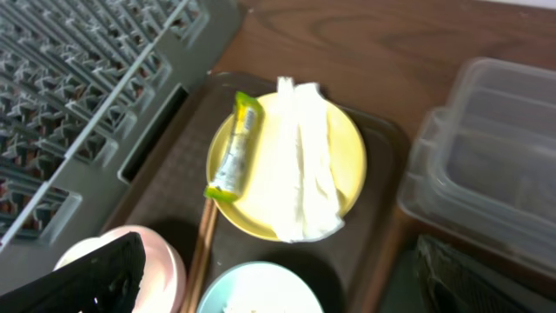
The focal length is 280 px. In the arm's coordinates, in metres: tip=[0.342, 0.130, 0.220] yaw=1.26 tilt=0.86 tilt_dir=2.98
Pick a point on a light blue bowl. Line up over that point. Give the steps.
Light blue bowl: pixel (257, 285)
Going straight down, the gripper lands at: (313, 273)
Gap right in the picture: about -0.056 m
Gap up in the picture: about -0.012 m
Picture right, in the arm's axes = (cos(yaw), sin(yaw)) = (cos(1.26), sin(1.26)) = (0.306, 0.952)
Picture up, in the arm's axes = (-sin(yaw), cos(yaw)) = (-0.952, 0.306)
Move = gap right * picture right + gap up * picture up = -0.056 * (0.306, 0.952) + (-0.012) * (-0.952, 0.306) = (-0.006, -0.057) m
Goal = tip + move = (0.342, 0.130) + (-0.006, -0.057) = (0.336, 0.073) m
Distance to move = sqrt((-0.006)^2 + (-0.057)^2) = 0.057 m
Already lined up (within 0.02 m)? 0.057 >= 0.02, so no
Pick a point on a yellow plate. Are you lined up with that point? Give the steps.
Yellow plate: pixel (246, 212)
Going straight down, the gripper lands at: (313, 273)
Gap right in the picture: about -0.075 m
Gap up in the picture: about 0.066 m
Picture right, in the arm's axes = (cos(yaw), sin(yaw)) = (cos(1.26), sin(1.26)) = (0.306, 0.952)
Picture up, in the arm's axes = (-sin(yaw), cos(yaw)) = (-0.952, 0.306)
Move = gap right * picture right + gap up * picture up = -0.075 * (0.306, 0.952) + 0.066 * (-0.952, 0.306) = (-0.086, -0.051) m
Goal = tip + move = (0.342, 0.130) + (-0.086, -0.051) = (0.256, 0.079) m
Distance to move = sqrt((-0.086)^2 + (-0.051)^2) = 0.100 m
Lined up (within 0.02 m)? 0.100 >= 0.02, so no
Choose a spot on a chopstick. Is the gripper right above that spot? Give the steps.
Chopstick: pixel (201, 253)
Going straight down, the gripper lands at: (313, 273)
Gap right in the picture: about -0.126 m
Gap up in the picture: about 0.022 m
Picture right, in the arm's axes = (cos(yaw), sin(yaw)) = (cos(1.26), sin(1.26)) = (0.306, 0.952)
Picture up, in the arm's axes = (-sin(yaw), cos(yaw)) = (-0.952, 0.306)
Move = gap right * picture right + gap up * picture up = -0.126 * (0.306, 0.952) + 0.022 * (-0.952, 0.306) = (-0.059, -0.113) m
Goal = tip + move = (0.342, 0.130) + (-0.059, -0.113) = (0.283, 0.017) m
Distance to move = sqrt((-0.059)^2 + (-0.113)^2) = 0.127 m
Lined up (within 0.02 m)? 0.127 >= 0.02, so no
